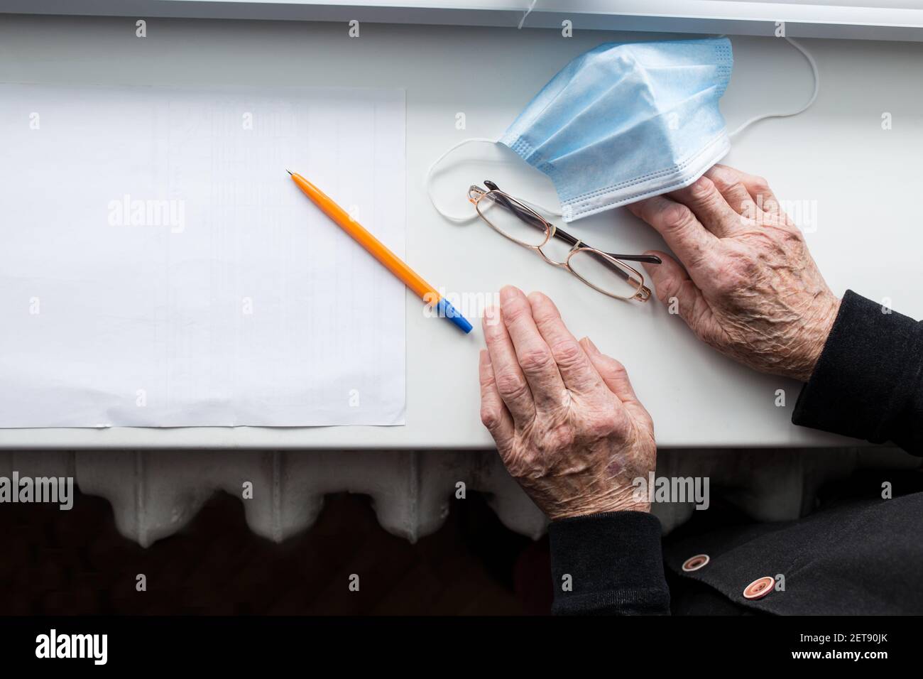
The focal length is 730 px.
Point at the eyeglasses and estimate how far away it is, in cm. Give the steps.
Position in the image: (579, 253)
Opposite edges: (468, 192), (649, 294)
Span in pixels = √((649 - 468)² + (294 - 192)²) = 208 px
Actual span ≈ 12.7 cm
Distance from the camera = focal length × actual span / span in pixels = 730 × 12.7 / 208 = 44.6 cm
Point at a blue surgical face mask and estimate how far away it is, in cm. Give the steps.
Position in the image: (627, 123)
Opposite edges: (430, 196), (809, 55)
Span in pixels = √((809 - 430)² + (196 - 55)²) = 404 px
Actual span ≈ 24.3 cm
Distance from the camera = focal length × actual span / span in pixels = 730 × 24.3 / 404 = 43.9 cm
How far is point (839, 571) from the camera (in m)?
0.403
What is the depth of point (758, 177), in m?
0.453
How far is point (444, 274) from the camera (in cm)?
44.4
